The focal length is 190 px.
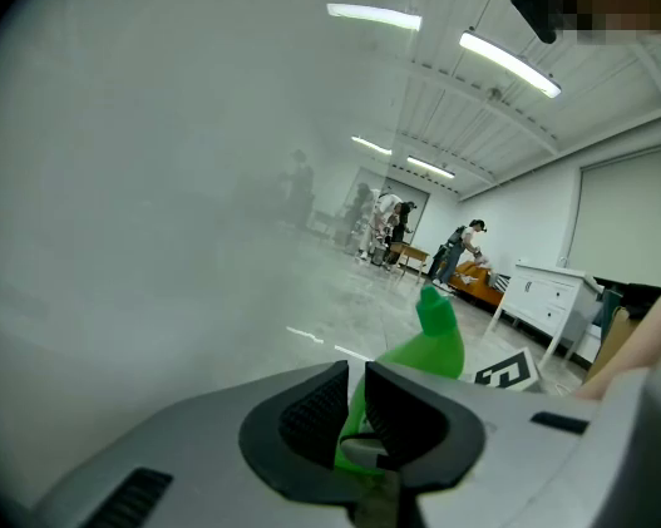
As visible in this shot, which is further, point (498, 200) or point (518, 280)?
point (498, 200)

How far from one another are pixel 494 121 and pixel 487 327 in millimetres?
3308

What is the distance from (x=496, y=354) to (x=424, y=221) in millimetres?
4939

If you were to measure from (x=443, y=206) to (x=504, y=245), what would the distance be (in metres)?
2.477

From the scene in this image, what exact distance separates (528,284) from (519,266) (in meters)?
0.309

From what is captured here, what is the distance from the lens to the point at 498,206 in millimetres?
3138

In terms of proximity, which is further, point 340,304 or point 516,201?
point 516,201

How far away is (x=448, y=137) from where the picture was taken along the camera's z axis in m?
3.036

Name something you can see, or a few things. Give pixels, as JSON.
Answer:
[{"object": "bottle", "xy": [429, 344]}]

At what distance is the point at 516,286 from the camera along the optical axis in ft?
5.545

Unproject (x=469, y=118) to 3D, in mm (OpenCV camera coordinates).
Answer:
(2295, -2556, 2268)

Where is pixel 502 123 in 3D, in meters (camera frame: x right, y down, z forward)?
(2.696, -2.356, 1.923)

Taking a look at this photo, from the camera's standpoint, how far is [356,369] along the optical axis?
377 mm

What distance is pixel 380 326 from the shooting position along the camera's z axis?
64.1 cm

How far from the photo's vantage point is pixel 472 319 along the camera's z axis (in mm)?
1349

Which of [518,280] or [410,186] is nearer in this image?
[518,280]

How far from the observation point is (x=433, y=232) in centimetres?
485.0

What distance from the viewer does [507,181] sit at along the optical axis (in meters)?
2.987
